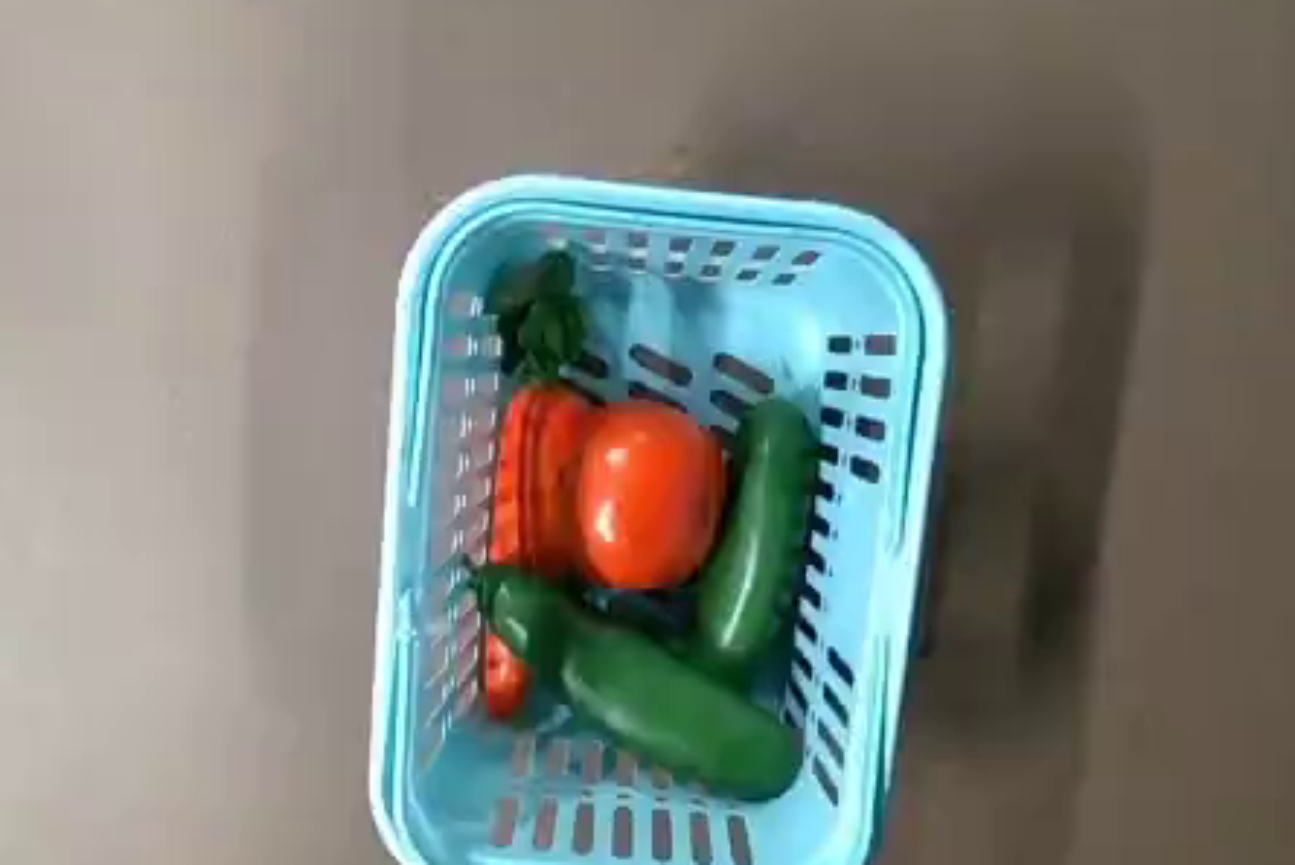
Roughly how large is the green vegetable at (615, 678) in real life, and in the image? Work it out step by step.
Actual size ≈ 16.8 cm
Opposite edges: (475, 589), (788, 787)
Size in the image = √((788 − 475)² + (787 − 589)²) = 370 px
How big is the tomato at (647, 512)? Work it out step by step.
Actual size ≈ 8.2 cm
Opposite edges: (635, 587), (665, 406)
Size in the image = √((665 − 635)² + (587 − 406)²) = 183 px
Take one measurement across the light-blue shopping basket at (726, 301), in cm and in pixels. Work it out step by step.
Actual size ≈ 19.8 cm
Opposite edges: (384, 530), (918, 574)
Size in the image = √((918 − 384)² + (574 − 530)²) = 536 px
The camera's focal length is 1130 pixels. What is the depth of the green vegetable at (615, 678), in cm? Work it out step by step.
Depth = focal length × actual size / size in the image = 1130 × 16.8 / 370 = 51.3 cm
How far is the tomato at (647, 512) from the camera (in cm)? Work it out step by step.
Depth = focal length × actual size / size in the image = 1130 × 8.2 / 183 = 50.6 cm
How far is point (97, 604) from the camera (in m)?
0.570
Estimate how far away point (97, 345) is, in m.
0.549
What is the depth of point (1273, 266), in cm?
55.5
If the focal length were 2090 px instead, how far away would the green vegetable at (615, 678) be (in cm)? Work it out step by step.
Depth = focal length × actual size / size in the image = 2090 × 16.8 / 370 = 94.9 cm
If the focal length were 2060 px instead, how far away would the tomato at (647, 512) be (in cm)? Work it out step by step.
Depth = focal length × actual size / size in the image = 2060 × 8.2 / 183 = 92.3 cm
